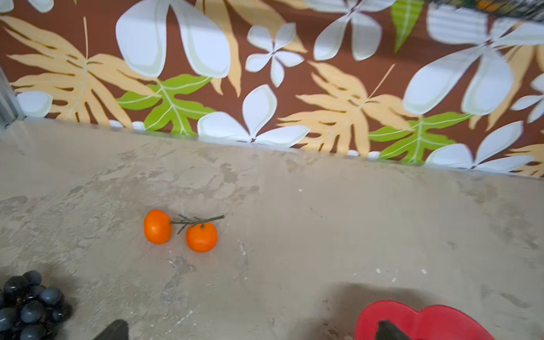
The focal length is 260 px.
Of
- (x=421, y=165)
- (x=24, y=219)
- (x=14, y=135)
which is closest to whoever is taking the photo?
(x=24, y=219)

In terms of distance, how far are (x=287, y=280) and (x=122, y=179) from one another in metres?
0.296

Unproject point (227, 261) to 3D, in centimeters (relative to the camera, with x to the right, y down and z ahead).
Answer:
(-6.0, 11.6, 33.9)

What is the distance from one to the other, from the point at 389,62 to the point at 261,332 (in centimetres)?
44.3

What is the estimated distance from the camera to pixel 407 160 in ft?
2.013

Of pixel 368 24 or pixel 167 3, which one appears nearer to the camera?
pixel 167 3

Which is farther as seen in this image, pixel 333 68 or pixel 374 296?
pixel 333 68

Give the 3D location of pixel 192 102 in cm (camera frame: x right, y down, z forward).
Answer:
(-15.4, -12.0, 49.8)

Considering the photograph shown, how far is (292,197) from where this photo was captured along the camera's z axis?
0.443 metres

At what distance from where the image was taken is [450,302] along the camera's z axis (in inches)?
14.28

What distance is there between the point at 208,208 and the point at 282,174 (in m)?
0.152

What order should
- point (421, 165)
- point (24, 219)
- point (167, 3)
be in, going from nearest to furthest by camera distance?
point (24, 219) → point (167, 3) → point (421, 165)

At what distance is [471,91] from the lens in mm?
514

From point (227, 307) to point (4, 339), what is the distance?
0.209 metres

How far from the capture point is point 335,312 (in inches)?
12.59

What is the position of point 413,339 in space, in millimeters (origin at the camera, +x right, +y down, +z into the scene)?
(155, 176, 290)

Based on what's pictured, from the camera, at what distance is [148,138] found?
48.1 centimetres

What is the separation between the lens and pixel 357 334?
0.257m

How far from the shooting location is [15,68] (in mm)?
439

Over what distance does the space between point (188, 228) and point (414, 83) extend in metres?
0.455

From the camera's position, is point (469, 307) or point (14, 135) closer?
point (469, 307)

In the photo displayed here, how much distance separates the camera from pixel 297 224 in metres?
0.405

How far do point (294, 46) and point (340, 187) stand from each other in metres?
0.239
